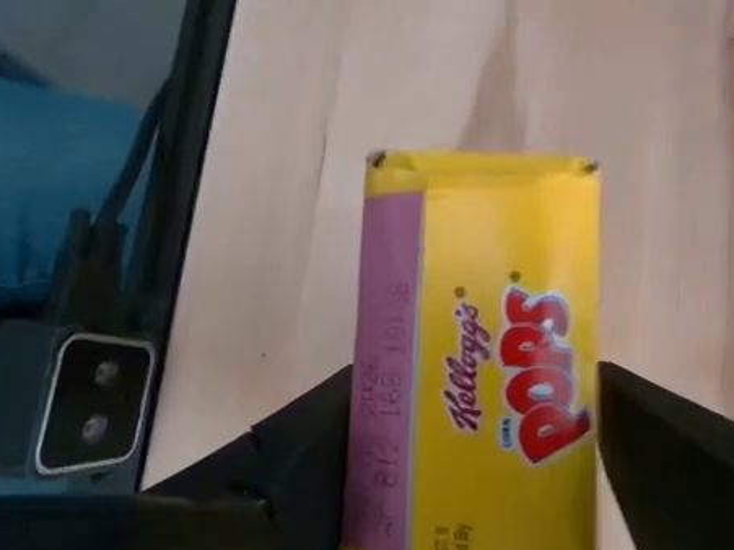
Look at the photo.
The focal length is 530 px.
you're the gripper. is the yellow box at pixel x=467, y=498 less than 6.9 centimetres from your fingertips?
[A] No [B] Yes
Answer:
[B]
